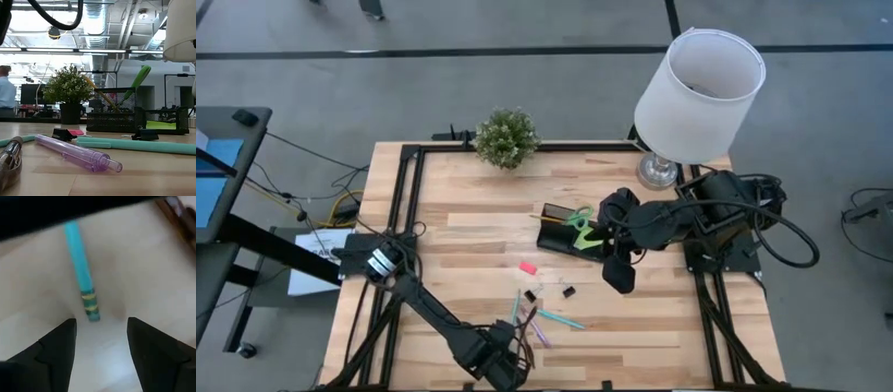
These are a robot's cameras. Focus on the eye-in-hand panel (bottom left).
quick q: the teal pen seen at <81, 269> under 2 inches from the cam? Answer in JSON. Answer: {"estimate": false}
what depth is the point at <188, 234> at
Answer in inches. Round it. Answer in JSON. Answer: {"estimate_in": 4}
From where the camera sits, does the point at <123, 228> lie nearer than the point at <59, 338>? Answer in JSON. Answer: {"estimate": false}
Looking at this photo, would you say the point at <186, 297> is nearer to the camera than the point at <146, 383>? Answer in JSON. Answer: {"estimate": false}
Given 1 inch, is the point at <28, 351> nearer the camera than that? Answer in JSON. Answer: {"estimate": false}
